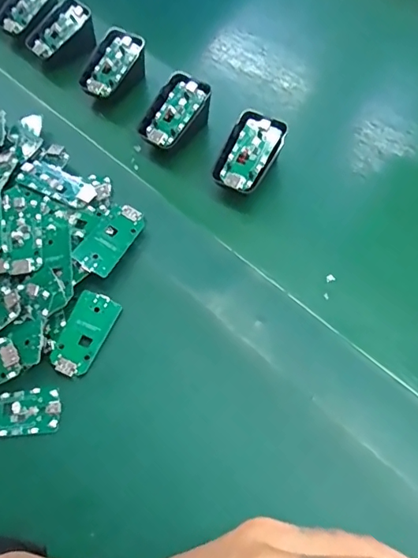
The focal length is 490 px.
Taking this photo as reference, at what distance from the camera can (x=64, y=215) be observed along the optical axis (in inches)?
15.17

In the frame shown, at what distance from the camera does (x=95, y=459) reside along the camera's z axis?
1.043 ft

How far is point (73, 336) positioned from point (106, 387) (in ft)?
0.147

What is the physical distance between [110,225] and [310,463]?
0.229 m

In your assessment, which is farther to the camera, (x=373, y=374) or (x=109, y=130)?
(x=109, y=130)

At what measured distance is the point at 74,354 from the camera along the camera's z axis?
1.128 feet

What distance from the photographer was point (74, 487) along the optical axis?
30.7 centimetres

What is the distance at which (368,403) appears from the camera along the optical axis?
1.047 ft

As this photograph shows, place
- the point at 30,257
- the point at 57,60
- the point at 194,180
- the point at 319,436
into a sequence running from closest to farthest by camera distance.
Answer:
1. the point at 319,436
2. the point at 30,257
3. the point at 194,180
4. the point at 57,60

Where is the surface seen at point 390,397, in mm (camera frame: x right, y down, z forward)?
(119, 78, 320)

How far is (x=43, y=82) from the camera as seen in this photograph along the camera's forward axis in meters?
0.519

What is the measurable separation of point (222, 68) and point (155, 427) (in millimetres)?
366

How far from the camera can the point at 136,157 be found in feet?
1.474

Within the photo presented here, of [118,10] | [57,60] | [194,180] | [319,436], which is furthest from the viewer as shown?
[118,10]

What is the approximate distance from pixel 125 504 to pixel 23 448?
78 mm

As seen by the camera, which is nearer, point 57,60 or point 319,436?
point 319,436

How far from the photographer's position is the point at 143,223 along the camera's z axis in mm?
395

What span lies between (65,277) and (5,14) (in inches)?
14.09

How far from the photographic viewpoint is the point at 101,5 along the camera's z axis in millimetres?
649

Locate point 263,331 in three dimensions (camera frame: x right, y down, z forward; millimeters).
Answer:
(39, 38, 351)

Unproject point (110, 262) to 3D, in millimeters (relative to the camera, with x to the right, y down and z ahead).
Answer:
(-75, -12, 370)

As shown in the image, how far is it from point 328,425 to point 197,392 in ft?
0.298

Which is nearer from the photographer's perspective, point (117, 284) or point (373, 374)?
point (373, 374)
